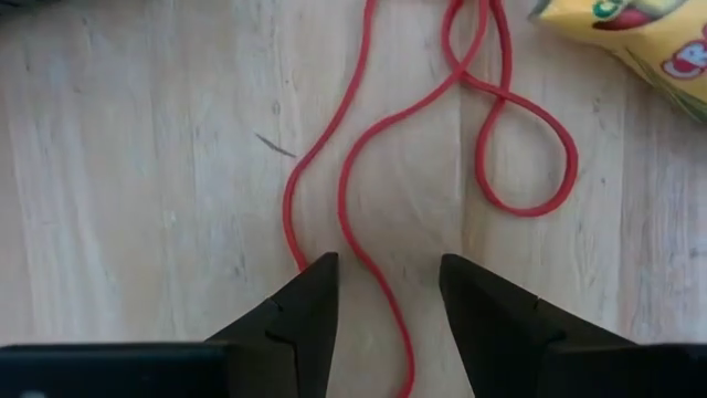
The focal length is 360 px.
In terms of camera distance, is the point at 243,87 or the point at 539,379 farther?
the point at 243,87

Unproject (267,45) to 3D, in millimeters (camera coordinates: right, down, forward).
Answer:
(-25, -44, 101)

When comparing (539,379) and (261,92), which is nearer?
(539,379)

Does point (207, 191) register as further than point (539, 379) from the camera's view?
Yes

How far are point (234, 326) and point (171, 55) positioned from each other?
8.2 centimetres

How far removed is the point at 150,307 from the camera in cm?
11.0

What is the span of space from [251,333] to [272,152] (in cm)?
5.7

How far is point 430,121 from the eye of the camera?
10.0 centimetres

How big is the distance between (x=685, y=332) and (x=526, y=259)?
51mm

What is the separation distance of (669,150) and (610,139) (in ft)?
0.054

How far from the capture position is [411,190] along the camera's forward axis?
103 millimetres

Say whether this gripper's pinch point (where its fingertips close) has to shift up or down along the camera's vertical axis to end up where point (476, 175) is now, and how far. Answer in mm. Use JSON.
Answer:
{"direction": "up", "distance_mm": 27}

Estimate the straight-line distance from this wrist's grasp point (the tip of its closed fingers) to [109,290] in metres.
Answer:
0.087

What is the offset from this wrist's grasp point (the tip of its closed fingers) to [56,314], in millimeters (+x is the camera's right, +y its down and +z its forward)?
(-105, 16, 2)

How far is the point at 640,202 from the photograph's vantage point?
100 millimetres

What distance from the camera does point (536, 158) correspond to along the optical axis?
3.93 inches

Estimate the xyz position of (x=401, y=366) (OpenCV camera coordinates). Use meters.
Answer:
(0.014, 0.050, 0.108)

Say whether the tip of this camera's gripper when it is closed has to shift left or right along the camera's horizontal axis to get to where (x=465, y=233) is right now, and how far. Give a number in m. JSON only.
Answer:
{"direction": "right", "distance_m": 0.021}

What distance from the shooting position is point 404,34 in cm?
9.9

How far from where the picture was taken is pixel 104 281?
0.110 metres

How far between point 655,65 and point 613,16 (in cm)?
1.5

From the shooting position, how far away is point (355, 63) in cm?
10.0

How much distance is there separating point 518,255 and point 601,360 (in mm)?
59

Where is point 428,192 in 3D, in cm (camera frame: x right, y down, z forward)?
(2.1, -0.3, 10.2)

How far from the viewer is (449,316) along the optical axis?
99 millimetres
